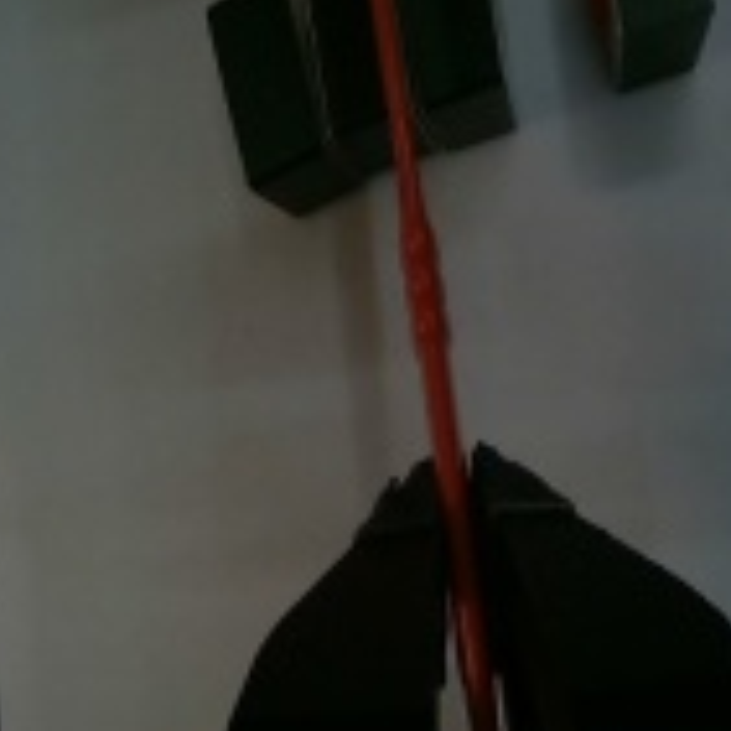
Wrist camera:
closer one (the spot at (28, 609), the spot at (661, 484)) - The spot at (661, 484)
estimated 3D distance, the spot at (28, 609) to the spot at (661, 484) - 7.1 in
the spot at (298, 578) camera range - 8.6 in
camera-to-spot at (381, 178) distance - 8.6 in
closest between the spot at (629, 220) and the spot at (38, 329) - The spot at (629, 220)
